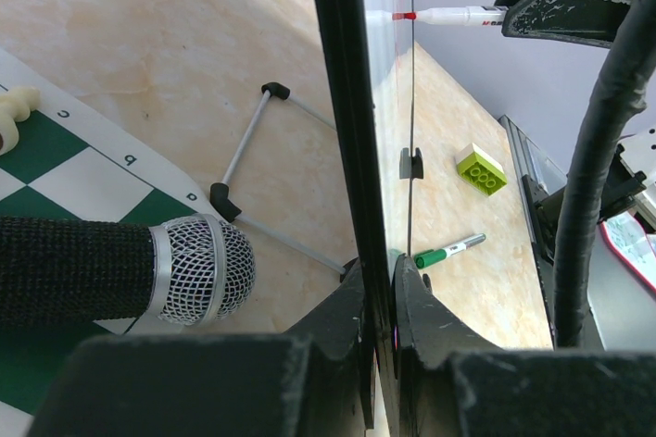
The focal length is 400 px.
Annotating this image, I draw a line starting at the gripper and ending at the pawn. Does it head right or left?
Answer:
Left.
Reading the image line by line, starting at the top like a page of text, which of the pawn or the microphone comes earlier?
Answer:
The pawn.
